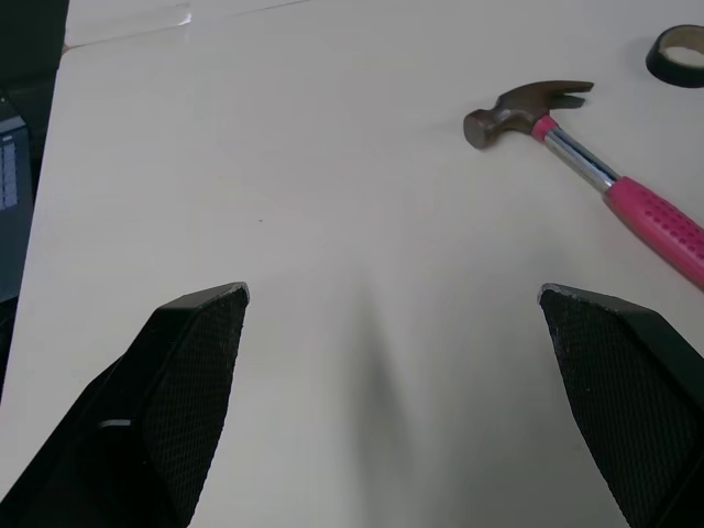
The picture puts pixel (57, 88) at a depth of 12 inches.
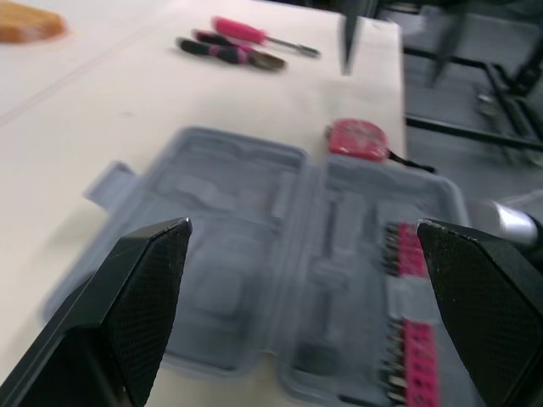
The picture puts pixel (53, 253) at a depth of 9 inches.
